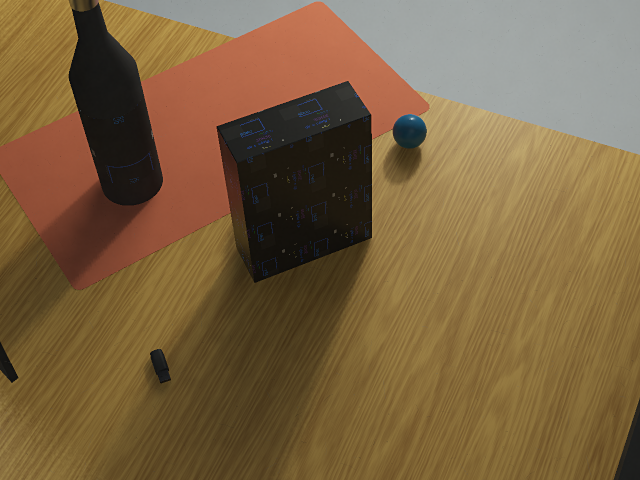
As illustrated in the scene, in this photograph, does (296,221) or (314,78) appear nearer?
(296,221)

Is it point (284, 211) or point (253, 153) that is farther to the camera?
point (284, 211)

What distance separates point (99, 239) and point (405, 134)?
39.2cm

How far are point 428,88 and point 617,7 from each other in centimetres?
58.9

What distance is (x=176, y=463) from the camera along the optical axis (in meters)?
1.106

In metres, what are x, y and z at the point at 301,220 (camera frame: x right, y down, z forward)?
(-0.020, -0.021, 1.193)

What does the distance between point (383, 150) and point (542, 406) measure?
39.8 cm

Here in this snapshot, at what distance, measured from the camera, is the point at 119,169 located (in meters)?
1.268

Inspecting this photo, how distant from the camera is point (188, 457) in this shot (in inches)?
43.69

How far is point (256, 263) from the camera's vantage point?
3.987ft

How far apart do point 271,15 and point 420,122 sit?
164.6 centimetres

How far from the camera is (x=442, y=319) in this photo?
1.201m

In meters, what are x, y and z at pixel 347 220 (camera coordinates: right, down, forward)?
(0.031, -0.022, 1.229)

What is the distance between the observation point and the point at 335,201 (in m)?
1.194

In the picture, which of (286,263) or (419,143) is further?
(419,143)

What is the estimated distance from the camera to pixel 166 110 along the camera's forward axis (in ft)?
4.654

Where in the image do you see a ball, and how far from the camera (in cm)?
(409, 131), 132.8 cm

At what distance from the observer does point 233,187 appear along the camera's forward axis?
1146mm
